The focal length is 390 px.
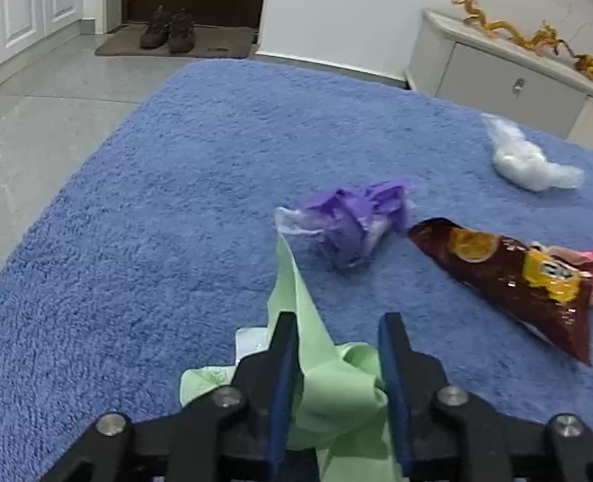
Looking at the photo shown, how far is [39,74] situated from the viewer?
52.60 inches

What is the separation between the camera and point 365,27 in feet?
4.293

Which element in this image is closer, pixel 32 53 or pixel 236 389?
pixel 236 389

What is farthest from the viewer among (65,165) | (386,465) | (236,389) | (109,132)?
(109,132)

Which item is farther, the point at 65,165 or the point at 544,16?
the point at 544,16

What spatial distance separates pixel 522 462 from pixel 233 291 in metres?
0.132

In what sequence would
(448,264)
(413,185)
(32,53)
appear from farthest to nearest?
1. (32,53)
2. (413,185)
3. (448,264)

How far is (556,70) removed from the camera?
1028 mm

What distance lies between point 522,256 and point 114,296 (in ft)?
0.611

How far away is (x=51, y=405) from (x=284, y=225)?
0.126 meters

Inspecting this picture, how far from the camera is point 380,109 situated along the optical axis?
314mm

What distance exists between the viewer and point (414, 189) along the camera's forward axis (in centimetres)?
23.9

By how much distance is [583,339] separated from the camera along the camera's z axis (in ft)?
0.459

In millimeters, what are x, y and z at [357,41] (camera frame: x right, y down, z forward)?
(225, -781, 1355)

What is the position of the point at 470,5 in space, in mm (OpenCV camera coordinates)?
(577, -807, 1046)

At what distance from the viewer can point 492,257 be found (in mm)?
166

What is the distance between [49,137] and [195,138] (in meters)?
1.100

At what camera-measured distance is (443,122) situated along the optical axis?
31.4 cm

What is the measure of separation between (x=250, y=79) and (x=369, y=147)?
13.4cm

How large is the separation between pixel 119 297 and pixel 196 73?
0.244 m

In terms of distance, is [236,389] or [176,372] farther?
[176,372]

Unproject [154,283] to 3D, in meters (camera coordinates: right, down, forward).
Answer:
(-0.064, 0.019, 0.164)

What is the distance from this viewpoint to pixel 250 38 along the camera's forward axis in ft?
5.807
